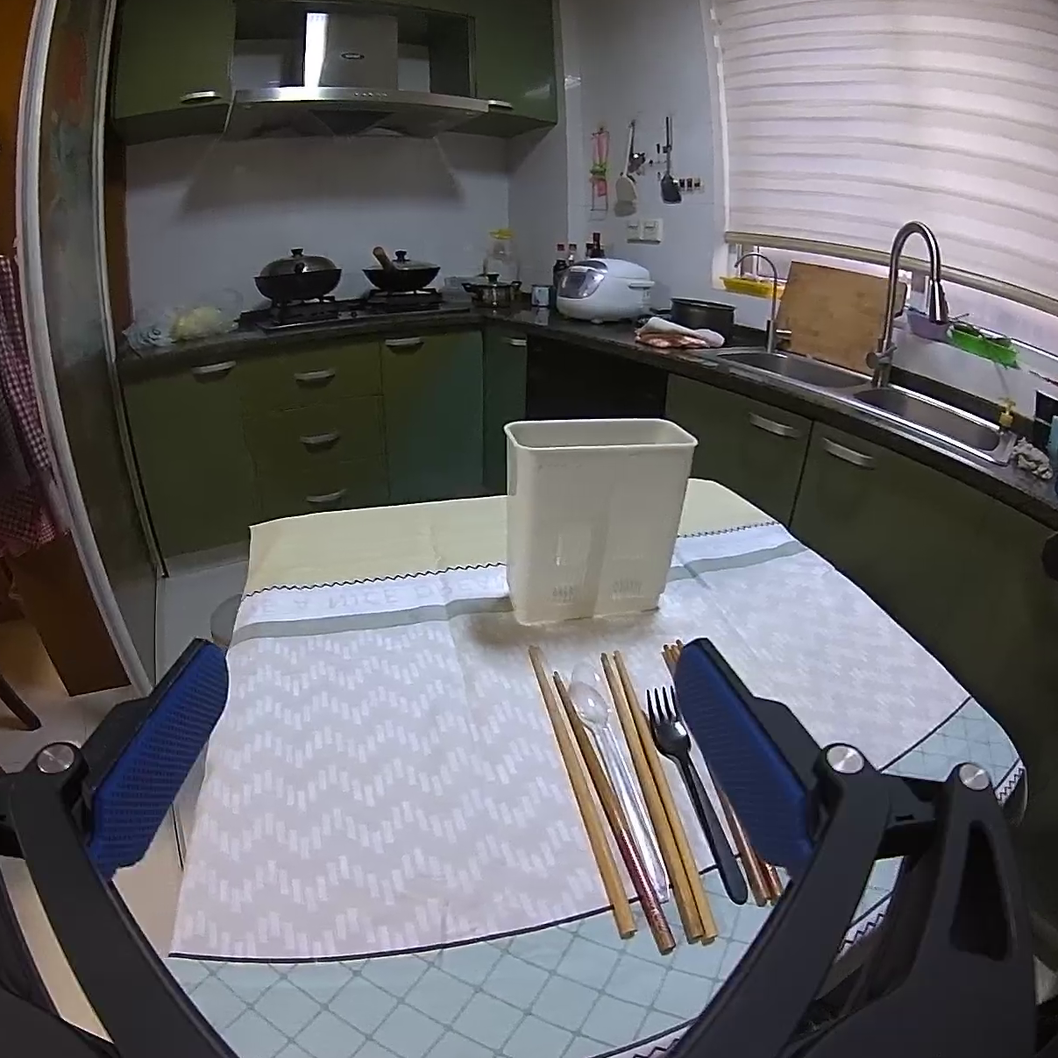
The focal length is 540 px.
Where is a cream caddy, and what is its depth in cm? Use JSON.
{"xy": [598, 521], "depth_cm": 40.3}
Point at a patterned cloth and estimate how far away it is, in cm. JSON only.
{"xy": [368, 754], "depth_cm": 32.3}
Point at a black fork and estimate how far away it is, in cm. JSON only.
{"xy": [688, 776], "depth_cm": 28.9}
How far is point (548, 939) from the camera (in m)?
0.202
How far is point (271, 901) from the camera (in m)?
0.220
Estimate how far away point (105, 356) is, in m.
1.401
